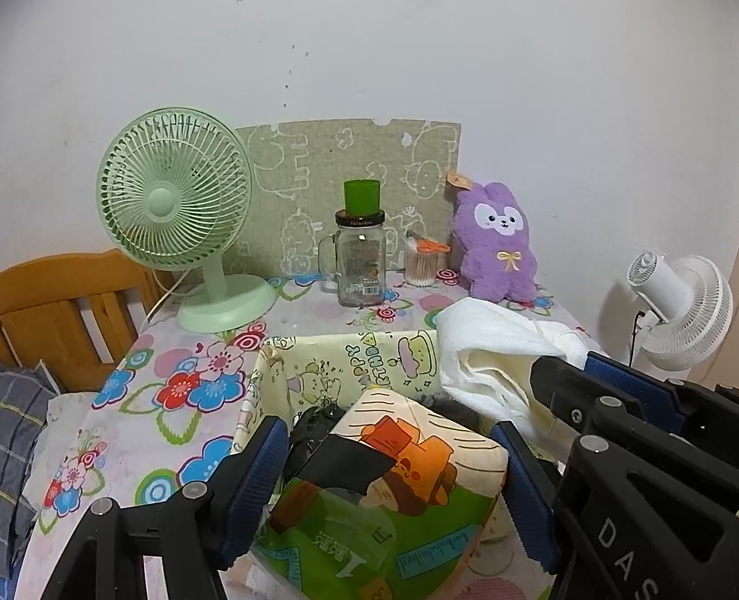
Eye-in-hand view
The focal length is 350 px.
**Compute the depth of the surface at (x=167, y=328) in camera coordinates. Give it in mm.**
493mm

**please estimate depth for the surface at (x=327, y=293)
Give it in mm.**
587mm

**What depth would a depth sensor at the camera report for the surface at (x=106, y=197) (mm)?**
338mm

